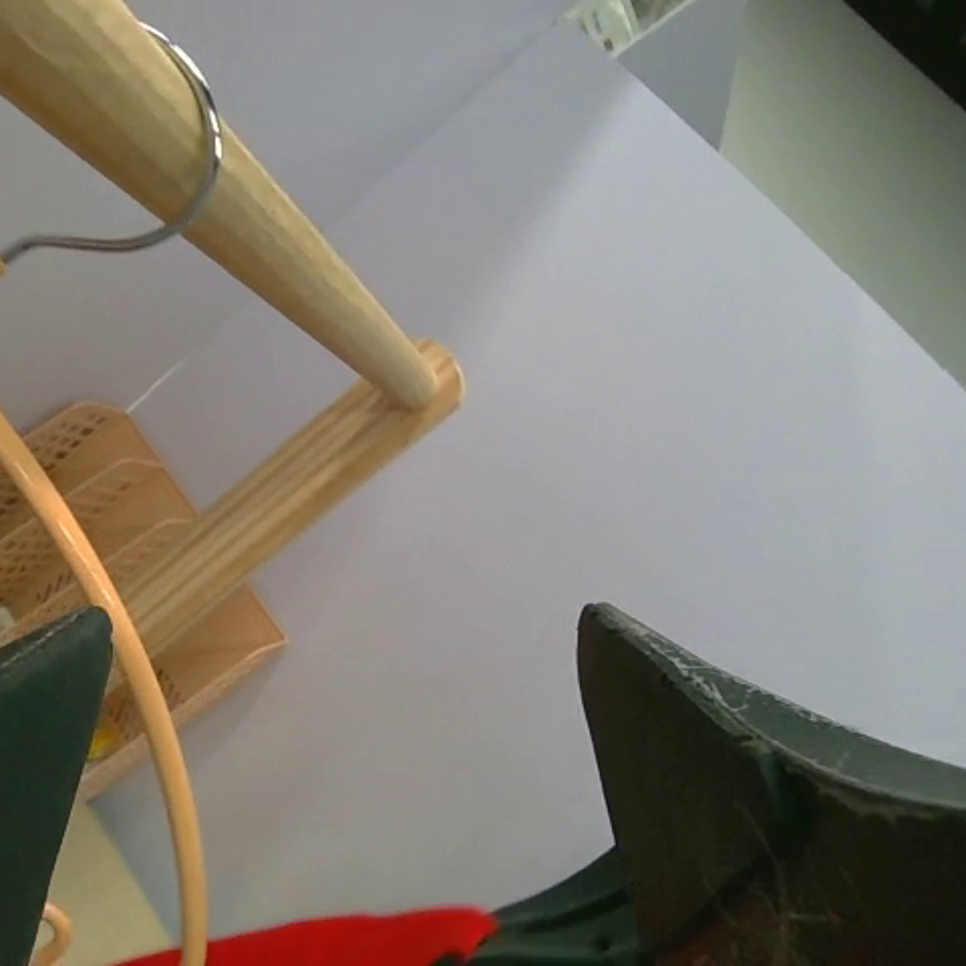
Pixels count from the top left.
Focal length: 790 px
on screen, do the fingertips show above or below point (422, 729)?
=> above
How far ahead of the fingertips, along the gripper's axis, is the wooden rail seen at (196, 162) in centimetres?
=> 8.5 cm
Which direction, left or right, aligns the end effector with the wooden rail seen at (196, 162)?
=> left
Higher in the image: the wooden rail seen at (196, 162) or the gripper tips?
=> the wooden rail seen at (196, 162)
